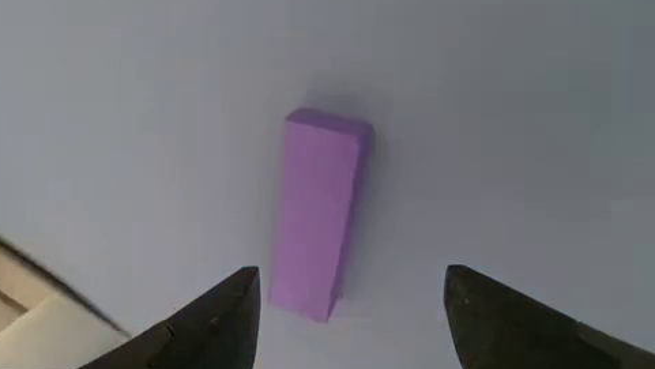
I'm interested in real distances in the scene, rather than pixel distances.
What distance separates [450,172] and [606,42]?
5.2cm

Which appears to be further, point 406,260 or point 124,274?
point 124,274

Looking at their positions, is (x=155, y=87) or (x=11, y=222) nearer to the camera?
(x=155, y=87)

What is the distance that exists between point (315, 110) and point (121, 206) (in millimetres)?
105

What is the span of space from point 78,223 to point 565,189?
0.206 metres

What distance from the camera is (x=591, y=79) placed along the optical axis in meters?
0.119

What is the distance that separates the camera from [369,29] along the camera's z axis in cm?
13.1

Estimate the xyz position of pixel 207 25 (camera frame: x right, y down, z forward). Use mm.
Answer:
(-39, -52, 145)

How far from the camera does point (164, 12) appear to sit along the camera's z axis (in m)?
0.148

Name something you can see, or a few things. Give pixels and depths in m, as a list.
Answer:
- purple block (320,213): 0.145 m

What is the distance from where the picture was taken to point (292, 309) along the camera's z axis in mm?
169

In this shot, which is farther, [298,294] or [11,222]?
[11,222]

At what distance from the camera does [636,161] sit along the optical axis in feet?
0.405

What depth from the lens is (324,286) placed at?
0.520 ft

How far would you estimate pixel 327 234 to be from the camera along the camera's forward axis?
0.148 meters

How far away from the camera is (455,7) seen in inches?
4.78

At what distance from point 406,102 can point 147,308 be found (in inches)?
6.54

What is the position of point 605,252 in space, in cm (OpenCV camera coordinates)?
(8.5, 2.1, 13.6)
